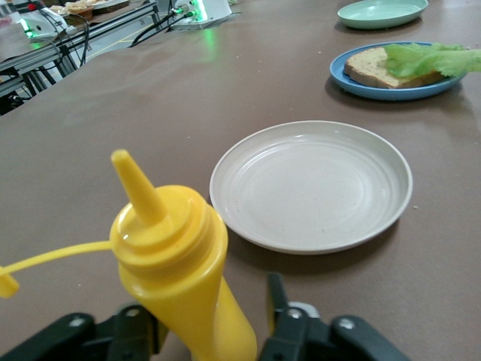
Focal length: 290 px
What is the remaining forward travel for the fingers to reach the plate located at (391, 92)?
1: 10 in
2: 4 in
3: 16 in
4: 6 in
1
Q: lateral offset of the plate located at (391, 92) from the end effector's fingertips.
1: 9 in to the left
2: 9 in to the right
2
What is the separation between the fingertips and the bottle located at (176, 256)?
1: 2 in
2: 3 in
2
How far should the fingers shift up or down, in the wrist frame, to be in line with the plate located at (391, 92)?
1: 6 in down
2: 6 in up
2
